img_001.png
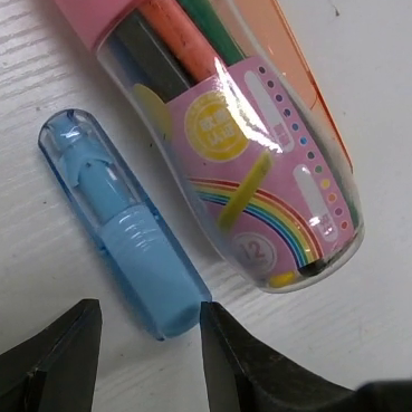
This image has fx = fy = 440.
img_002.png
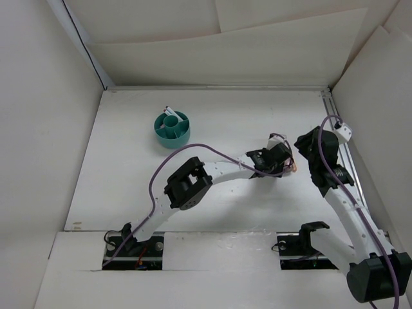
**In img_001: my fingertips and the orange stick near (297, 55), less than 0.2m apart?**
yes

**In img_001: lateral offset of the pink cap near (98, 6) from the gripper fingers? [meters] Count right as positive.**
-0.011

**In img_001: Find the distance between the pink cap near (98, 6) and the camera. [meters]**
0.107

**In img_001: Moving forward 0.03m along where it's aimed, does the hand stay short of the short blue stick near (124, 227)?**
no

